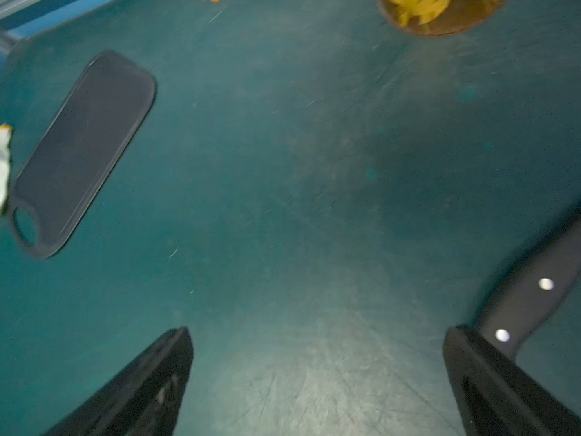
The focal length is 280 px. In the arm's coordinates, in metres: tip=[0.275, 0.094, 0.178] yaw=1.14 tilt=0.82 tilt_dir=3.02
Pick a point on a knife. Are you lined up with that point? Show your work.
Knife: pixel (556, 282)
Where the gripper would land, going straight down: (375, 319)
Gap right in the picture: about 0.136 m
Gap up in the picture: about 0.028 m
Picture right, in the arm's axes = (cos(yaw), sin(yaw)) = (cos(1.14), sin(1.14)) = (0.418, 0.909)
Picture up, in the arm's axes = (-sin(yaw), cos(yaw)) = (-0.909, 0.418)
Move = gap right * picture right + gap up * picture up = 0.136 * (0.418, 0.909) + 0.028 * (-0.909, 0.418) = (0.031, 0.135) m
New position = tip + move = (0.275, 0.094) + (0.031, 0.135) = (0.306, 0.229) m
Length of the move = sqrt(0.031^2 + 0.135^2) = 0.139 m
Lined up (within 0.02 m)? 0.139 >= 0.02, so no
